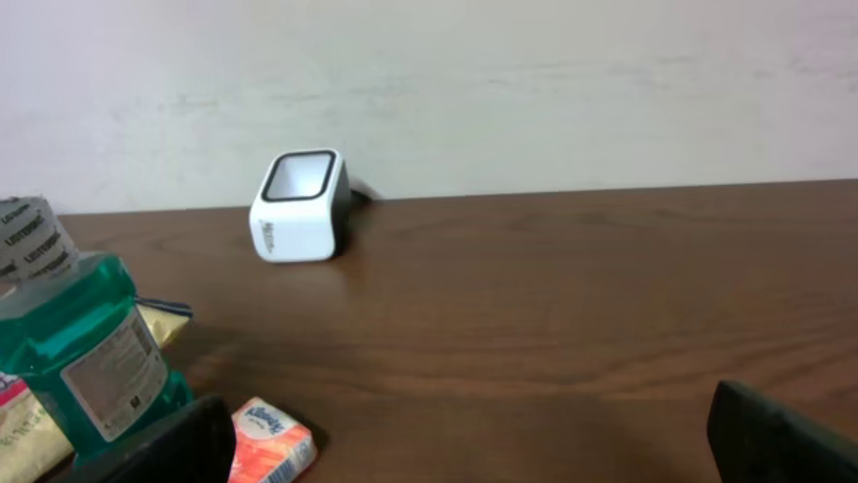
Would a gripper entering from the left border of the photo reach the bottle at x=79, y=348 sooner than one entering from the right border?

Yes.

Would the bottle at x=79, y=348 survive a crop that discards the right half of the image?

Yes.

